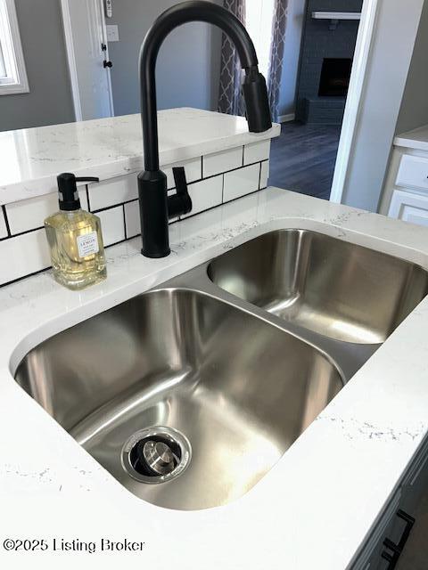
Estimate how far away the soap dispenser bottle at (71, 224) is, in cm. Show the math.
Opposite edges: (67, 172), (78, 289)
True size ~ 19.1 cm
Size in pixels = sqrt((78 - 67)**2 + (289 - 172)**2) = 118 px
Focal length ~ 440 px
Distance = focal length * true size / size in pixels = 440 * 19.1 / 118 = 71.2 cm
